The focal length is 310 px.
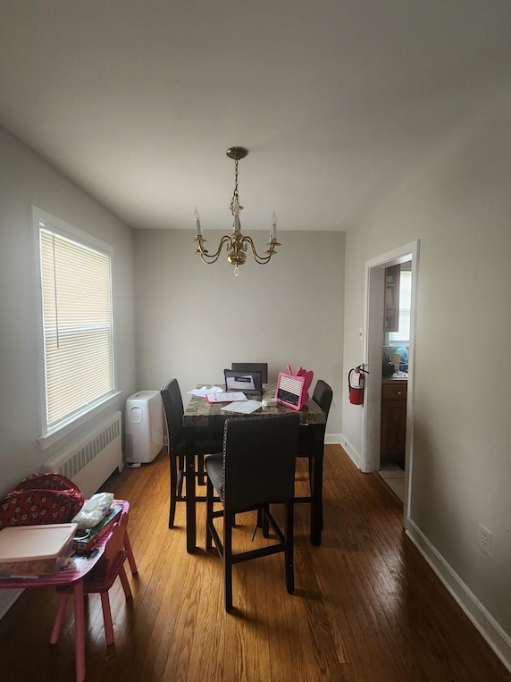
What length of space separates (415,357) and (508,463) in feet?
2.72

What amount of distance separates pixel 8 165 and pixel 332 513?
304cm

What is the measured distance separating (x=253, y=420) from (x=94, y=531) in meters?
0.91

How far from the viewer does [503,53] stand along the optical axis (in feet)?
3.65

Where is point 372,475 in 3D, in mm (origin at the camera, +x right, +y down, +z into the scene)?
(1119, 1283, 3003)

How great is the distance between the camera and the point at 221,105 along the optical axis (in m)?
1.39

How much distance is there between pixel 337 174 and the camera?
6.94 ft

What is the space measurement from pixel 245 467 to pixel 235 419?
249 mm

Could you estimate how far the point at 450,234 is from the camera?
67.8 inches

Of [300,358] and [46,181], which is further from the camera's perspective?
[300,358]

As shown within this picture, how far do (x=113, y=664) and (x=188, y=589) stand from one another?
451 millimetres

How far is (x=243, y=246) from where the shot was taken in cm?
195

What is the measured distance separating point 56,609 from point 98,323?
1.90 metres

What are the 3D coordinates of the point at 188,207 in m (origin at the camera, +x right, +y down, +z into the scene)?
(-0.60, -1.20, 2.78)

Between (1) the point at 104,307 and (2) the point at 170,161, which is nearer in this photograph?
(2) the point at 170,161

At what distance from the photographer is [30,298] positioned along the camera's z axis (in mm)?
1779

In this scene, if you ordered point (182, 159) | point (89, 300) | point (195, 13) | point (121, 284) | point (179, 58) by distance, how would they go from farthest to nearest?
1. point (121, 284)
2. point (89, 300)
3. point (182, 159)
4. point (179, 58)
5. point (195, 13)

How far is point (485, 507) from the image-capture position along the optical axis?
1.51m

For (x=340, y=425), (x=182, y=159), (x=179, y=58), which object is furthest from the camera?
(x=340, y=425)

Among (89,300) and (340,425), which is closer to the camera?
(89,300)

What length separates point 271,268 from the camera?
140 inches

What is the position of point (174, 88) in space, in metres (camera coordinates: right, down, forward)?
(-0.33, -1.05, 1.27)

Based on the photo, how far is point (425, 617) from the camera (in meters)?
1.59
